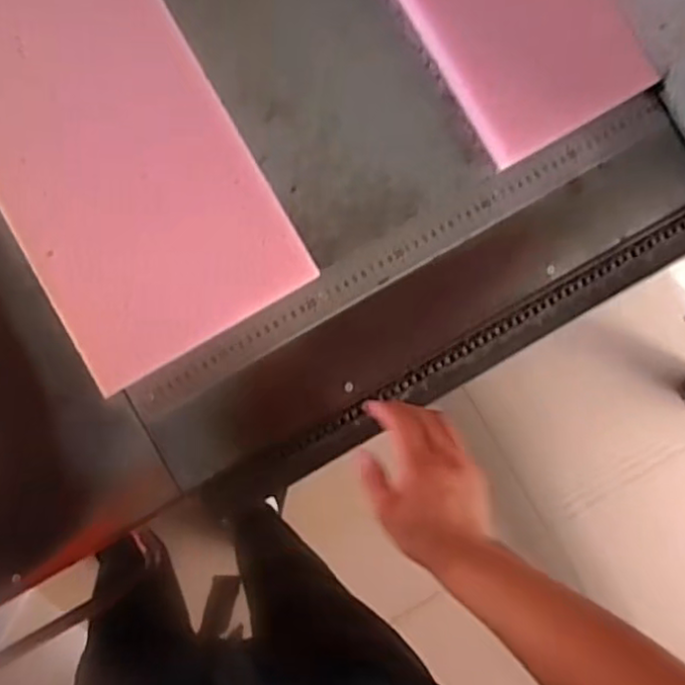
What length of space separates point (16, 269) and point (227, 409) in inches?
9.62

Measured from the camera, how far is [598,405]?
4.878 feet

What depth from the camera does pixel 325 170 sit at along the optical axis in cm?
65.0

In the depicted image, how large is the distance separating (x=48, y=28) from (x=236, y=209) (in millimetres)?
256

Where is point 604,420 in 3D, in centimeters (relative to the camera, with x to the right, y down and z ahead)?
(51.7, 15.5, 149.4)

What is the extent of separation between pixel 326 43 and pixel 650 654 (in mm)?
551

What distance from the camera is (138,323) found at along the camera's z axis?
0.60 m

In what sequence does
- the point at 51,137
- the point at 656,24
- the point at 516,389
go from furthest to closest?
1. the point at 516,389
2. the point at 656,24
3. the point at 51,137

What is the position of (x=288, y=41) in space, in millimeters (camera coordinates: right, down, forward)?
(-57, -298, 632)

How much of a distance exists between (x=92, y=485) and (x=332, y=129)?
16.60 inches

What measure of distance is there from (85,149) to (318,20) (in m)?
0.26

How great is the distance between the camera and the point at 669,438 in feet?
5.07

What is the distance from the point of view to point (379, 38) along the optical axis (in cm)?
64.9

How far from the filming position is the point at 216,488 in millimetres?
644

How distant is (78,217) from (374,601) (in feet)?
4.13

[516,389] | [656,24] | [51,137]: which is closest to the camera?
[51,137]

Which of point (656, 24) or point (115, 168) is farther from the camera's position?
point (656, 24)

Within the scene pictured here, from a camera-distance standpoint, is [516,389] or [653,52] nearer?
[653,52]

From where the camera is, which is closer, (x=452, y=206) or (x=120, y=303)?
(x=120, y=303)

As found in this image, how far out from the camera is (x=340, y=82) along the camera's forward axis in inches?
25.43

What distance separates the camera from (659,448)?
5.061 ft

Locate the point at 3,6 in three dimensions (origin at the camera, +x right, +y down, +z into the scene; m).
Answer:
(-0.328, -0.327, 0.568)

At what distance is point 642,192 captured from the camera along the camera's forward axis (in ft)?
2.33
